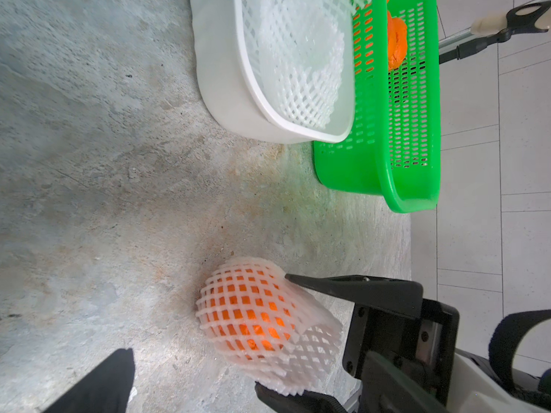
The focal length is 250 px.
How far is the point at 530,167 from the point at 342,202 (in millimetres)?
530

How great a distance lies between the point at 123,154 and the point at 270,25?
133 millimetres

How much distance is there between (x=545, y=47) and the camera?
62.7 centimetres

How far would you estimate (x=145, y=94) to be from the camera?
0.161 meters

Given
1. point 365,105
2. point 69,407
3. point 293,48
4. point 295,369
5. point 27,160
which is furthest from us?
point 365,105

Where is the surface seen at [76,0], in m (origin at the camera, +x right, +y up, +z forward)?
(-0.111, 0.108, 0.132)

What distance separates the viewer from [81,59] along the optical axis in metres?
0.133

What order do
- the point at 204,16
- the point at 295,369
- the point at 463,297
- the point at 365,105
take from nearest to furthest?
the point at 295,369 < the point at 204,16 < the point at 365,105 < the point at 463,297

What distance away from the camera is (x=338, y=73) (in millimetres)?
210

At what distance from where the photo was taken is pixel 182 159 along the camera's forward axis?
0.592ft

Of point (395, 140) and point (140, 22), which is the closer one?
point (140, 22)

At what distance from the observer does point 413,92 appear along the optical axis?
1.469 feet

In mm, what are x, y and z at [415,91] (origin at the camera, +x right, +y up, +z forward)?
(230, 179, 446)

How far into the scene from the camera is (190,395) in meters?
0.178

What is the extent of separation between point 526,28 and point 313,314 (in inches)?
24.49

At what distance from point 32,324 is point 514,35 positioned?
973mm

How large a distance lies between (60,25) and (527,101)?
86.2 cm

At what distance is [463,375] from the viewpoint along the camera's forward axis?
0.499ft

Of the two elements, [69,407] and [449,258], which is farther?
[449,258]

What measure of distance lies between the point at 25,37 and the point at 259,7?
0.135 meters

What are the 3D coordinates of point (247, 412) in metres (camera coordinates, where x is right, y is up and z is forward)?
(-0.027, -0.178, 0.222)

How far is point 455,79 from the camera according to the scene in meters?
0.721
